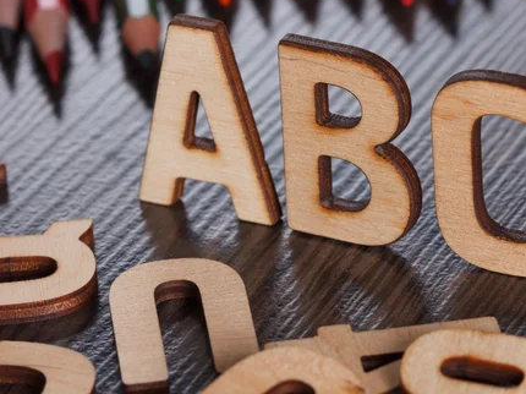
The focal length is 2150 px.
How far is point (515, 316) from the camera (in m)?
0.273
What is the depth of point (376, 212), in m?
0.286
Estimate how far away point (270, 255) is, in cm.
28.8
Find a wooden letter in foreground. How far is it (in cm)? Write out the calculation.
Position in the image: (226, 122)
Edges: (180, 15), (241, 218)
Apparent size = √((241 - 180)² + (218 - 15)²) = 212 px
Actual size ≈ 2.9 cm
Distance from the camera = focal length · actual size / apparent size = 2150 · 2.9 / 212 = 29.4 cm
